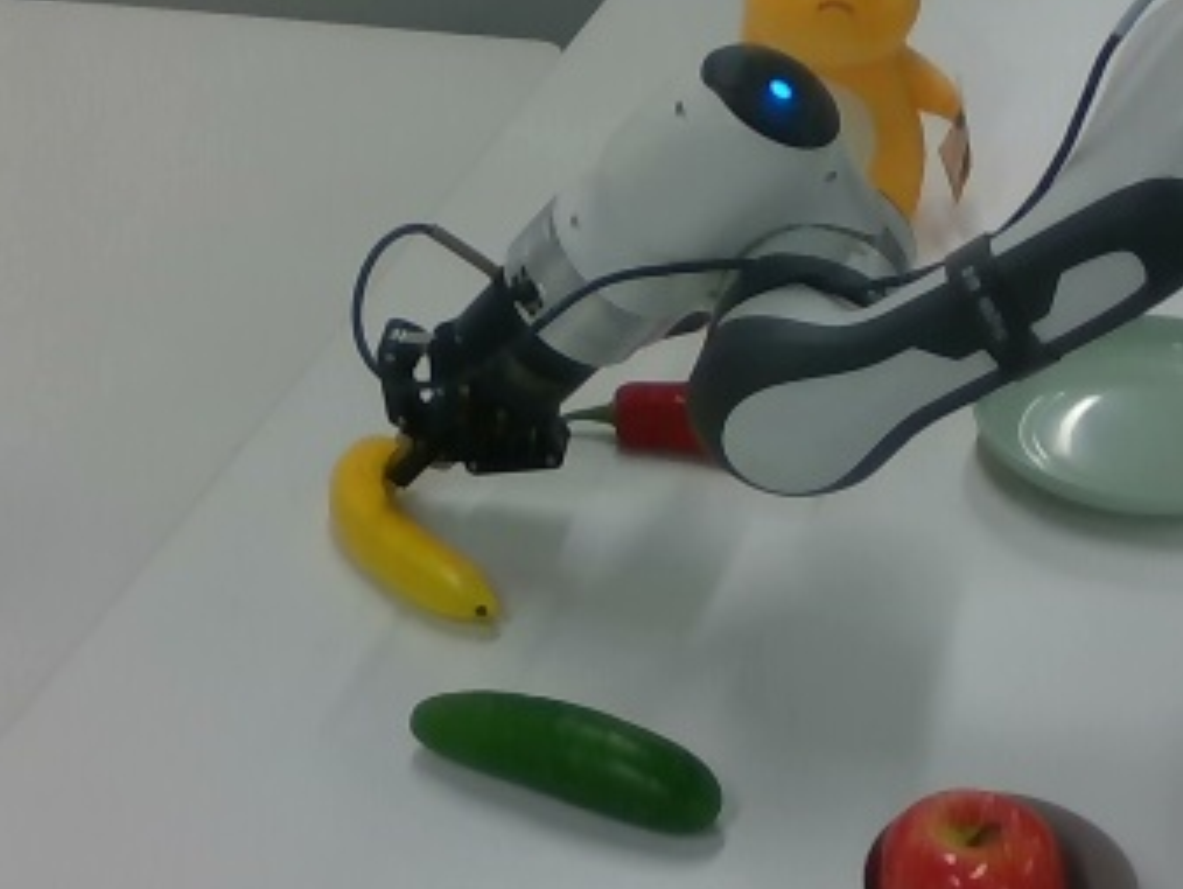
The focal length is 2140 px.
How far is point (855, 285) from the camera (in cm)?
101.7
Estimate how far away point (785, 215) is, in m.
1.03
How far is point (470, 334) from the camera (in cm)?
113.8
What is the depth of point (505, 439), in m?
1.23
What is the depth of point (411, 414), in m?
1.21
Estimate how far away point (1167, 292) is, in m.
0.93
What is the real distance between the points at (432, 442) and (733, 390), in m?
0.28
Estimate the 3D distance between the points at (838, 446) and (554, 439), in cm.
24.8
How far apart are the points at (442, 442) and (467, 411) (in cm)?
3.1
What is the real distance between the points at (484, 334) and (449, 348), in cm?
3.7
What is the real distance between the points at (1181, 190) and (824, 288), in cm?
17.3
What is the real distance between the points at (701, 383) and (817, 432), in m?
0.06
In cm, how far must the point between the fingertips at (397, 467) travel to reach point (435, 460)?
3.2
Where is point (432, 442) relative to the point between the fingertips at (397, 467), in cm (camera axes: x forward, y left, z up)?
-2.7, -2.2, 1.3
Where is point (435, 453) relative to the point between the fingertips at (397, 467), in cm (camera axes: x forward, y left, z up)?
-3.4, -2.4, 0.7
